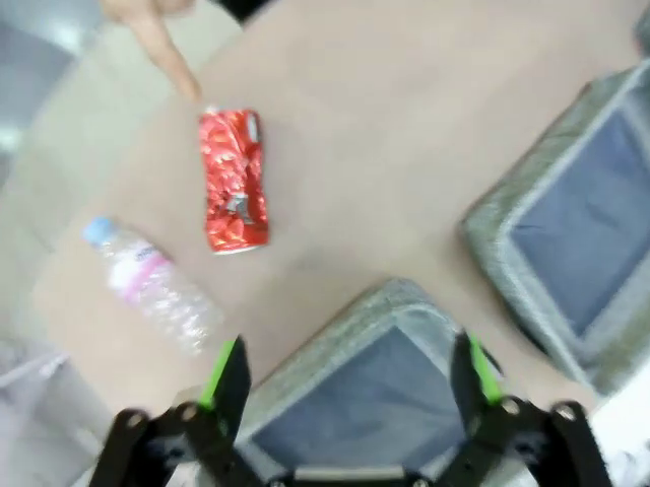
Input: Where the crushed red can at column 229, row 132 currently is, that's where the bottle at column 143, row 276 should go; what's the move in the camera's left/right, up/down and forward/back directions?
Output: 8.7 centimeters to the right, 12.2 centimeters up, 2.1 centimeters back
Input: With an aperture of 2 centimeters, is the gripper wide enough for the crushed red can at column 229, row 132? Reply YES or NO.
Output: NO
